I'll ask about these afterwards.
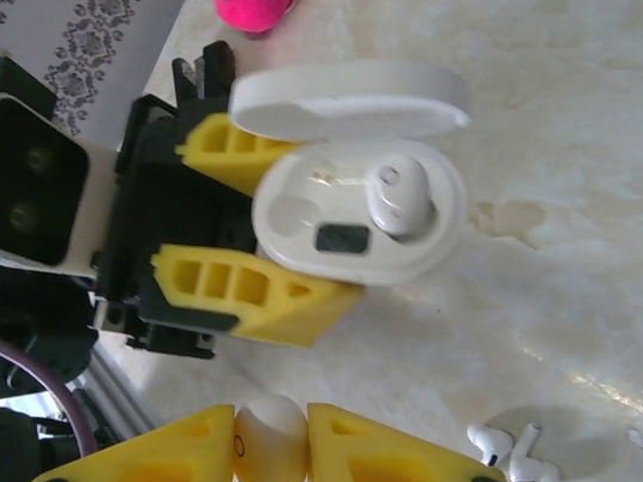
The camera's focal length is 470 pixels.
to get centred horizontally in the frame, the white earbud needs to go left.
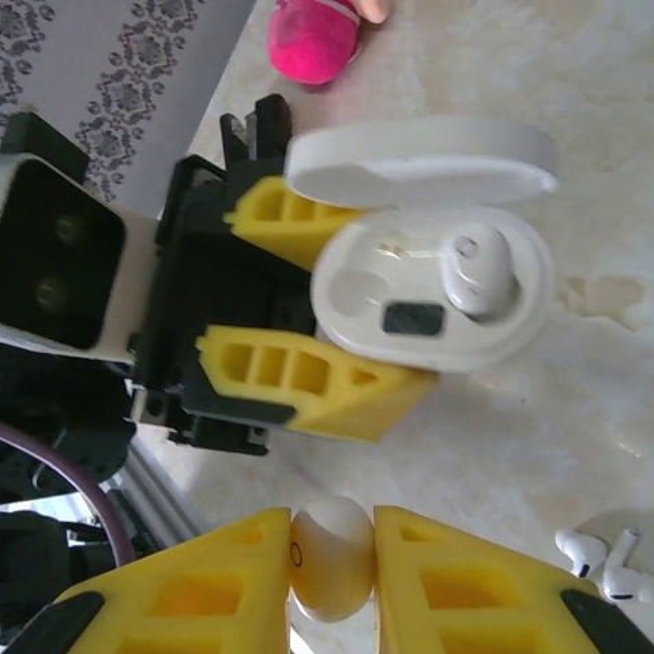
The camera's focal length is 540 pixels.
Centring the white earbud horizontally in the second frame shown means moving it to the left.
